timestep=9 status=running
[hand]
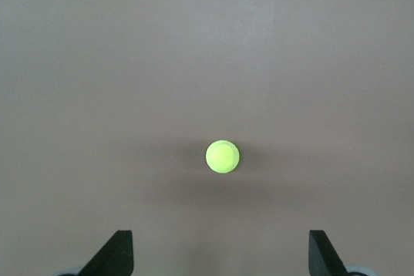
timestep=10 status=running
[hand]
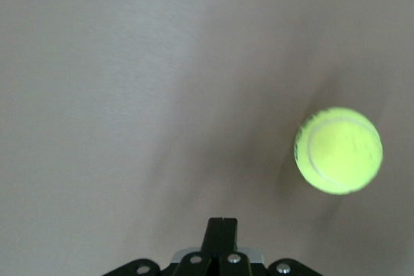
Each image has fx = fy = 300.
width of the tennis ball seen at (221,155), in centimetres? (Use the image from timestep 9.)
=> Approximately 6.8 cm
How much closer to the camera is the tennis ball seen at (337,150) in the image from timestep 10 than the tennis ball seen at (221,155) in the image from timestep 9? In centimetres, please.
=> 36.4 cm
